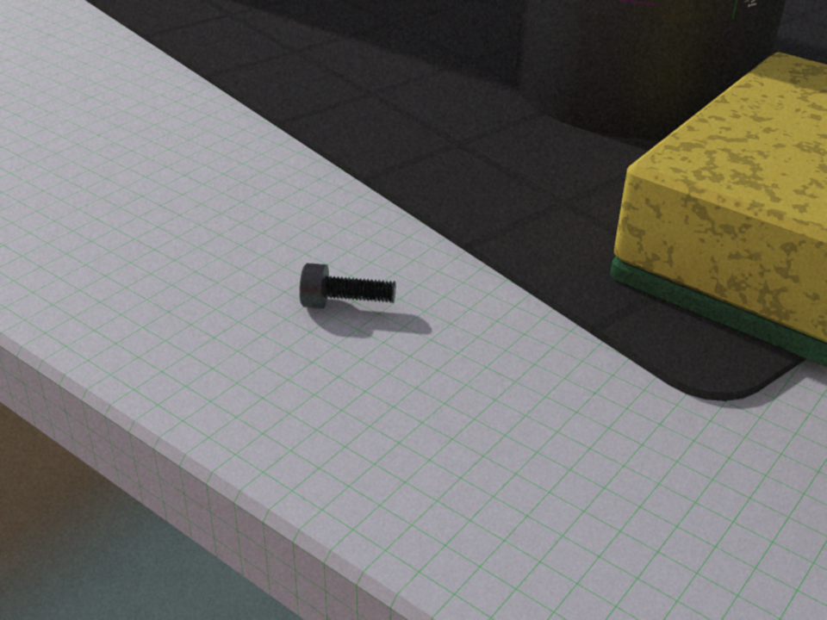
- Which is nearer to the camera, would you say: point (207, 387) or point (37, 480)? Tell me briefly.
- Should be point (207, 387).
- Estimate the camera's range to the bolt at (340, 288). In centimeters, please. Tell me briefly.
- The bolt at (340, 288) sits about 25.9 centimetres away.
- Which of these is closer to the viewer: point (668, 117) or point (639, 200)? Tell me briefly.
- Point (639, 200), it seems.
